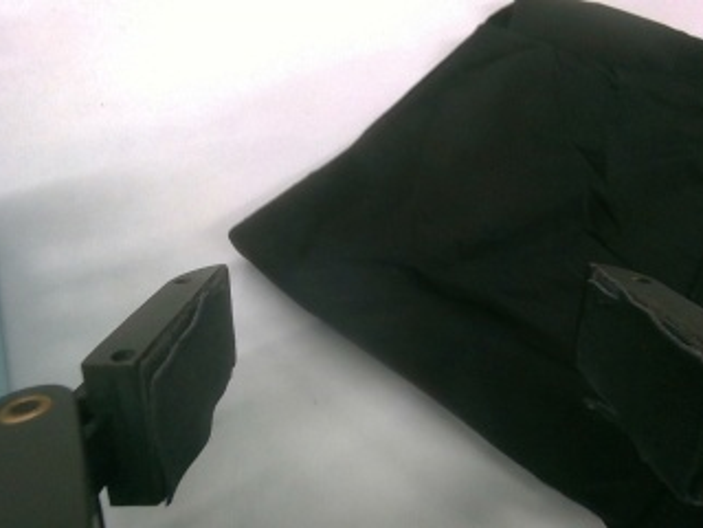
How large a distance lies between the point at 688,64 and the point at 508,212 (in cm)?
12.0

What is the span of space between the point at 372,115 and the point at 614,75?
0.10 metres

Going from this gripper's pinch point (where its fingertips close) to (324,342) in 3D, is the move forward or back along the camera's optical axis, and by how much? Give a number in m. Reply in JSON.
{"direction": "forward", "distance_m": 0.022}

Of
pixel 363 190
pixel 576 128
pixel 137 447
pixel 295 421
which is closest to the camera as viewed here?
pixel 137 447

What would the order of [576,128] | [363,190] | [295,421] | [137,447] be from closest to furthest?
[137,447] < [295,421] < [363,190] < [576,128]

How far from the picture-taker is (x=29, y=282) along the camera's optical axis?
13.4 cm

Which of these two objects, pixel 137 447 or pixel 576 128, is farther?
pixel 576 128

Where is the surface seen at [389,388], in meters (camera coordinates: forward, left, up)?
(0.132, -0.011, -0.034)

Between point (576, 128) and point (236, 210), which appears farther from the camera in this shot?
point (576, 128)

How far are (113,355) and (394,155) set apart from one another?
4.56 inches

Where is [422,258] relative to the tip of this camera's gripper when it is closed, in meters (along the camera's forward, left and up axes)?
(0.023, -0.009, 0.009)

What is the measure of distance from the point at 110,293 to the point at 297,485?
74 millimetres

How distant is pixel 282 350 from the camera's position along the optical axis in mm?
133

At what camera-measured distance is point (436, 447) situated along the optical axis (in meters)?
0.13

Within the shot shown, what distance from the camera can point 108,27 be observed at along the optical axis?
177mm

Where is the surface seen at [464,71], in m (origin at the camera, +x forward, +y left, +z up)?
(0.181, -0.043, 0.073)

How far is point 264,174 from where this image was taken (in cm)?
15.7

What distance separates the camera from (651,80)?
193 mm

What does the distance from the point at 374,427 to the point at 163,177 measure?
0.331 feet

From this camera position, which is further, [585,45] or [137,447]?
[585,45]

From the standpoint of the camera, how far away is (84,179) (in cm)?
15.0

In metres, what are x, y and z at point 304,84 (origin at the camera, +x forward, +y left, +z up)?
(0.175, 0.017, 0.066)

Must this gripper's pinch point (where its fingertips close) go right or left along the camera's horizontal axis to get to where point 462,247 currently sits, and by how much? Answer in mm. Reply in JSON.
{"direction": "right", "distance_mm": 22}

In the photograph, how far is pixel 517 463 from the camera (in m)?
0.13

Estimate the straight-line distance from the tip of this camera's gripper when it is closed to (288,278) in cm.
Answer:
4.0

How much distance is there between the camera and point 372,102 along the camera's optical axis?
0.17 metres

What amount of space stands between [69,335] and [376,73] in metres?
0.14
